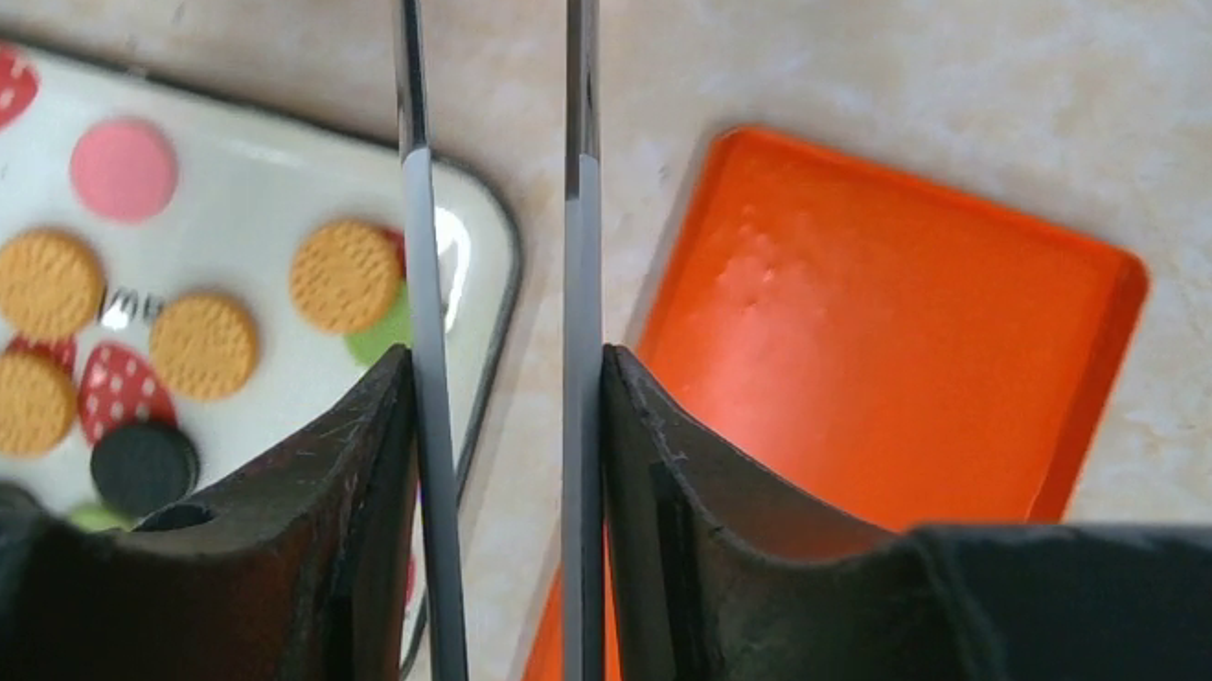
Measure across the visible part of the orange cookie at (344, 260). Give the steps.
Real size ≈ 4.7 cm
Edges: (344, 221), (344, 332)
Size in the image = 332 - 221 = 111 px
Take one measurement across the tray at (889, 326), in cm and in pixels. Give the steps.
Real size ≈ 20.6 cm
Edges: (668, 266), (1097, 422)
Size in the image = √((1097 - 668)² + (422 - 266)²) = 456 px
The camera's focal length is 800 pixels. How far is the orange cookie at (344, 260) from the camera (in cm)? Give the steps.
Depth = focal length · real size / size in the image = 800 · 4.7 / 111 = 33.9 cm
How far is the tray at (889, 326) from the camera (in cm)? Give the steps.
Depth = focal length · real size / size in the image = 800 · 20.6 / 456 = 36.1 cm
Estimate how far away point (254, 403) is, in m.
0.36
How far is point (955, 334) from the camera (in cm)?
35.7
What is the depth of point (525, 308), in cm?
35.8
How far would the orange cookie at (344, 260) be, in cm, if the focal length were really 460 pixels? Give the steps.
Depth = focal length · real size / size in the image = 460 · 4.7 / 111 = 19.5 cm
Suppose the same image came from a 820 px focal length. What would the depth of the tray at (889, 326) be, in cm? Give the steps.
Depth = focal length · real size / size in the image = 820 · 20.6 / 456 = 37.0 cm
